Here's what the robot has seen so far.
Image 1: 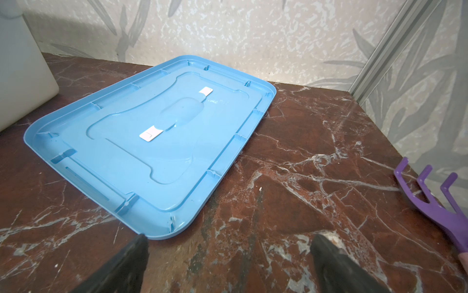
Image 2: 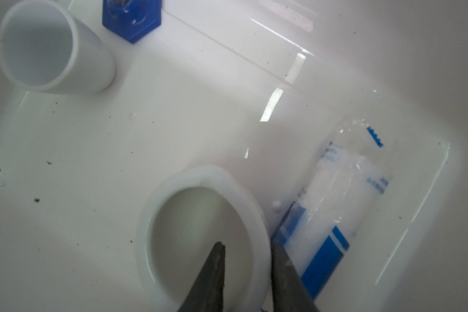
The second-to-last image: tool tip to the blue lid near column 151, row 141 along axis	5.7 inches
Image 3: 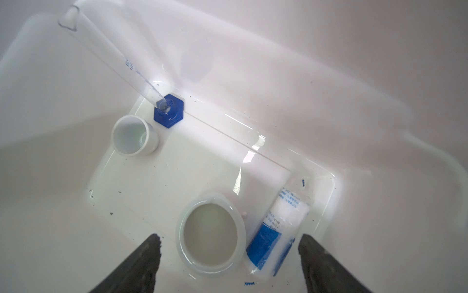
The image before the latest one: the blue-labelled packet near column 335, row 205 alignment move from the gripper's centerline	Right: 1.8 inches / up: 0.6 inches
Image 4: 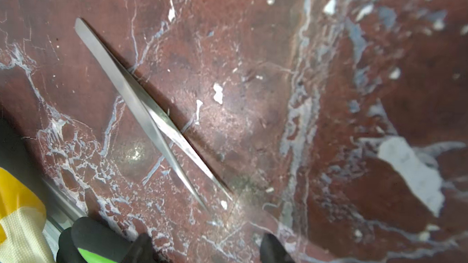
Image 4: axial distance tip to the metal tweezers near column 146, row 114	2.2 inches
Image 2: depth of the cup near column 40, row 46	4.4 inches
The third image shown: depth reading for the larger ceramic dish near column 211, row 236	6.7 inches
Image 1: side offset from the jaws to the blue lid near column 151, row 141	Left: 4.0 inches
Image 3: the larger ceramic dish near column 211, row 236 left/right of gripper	Left
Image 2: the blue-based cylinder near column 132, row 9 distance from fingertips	5.9 inches
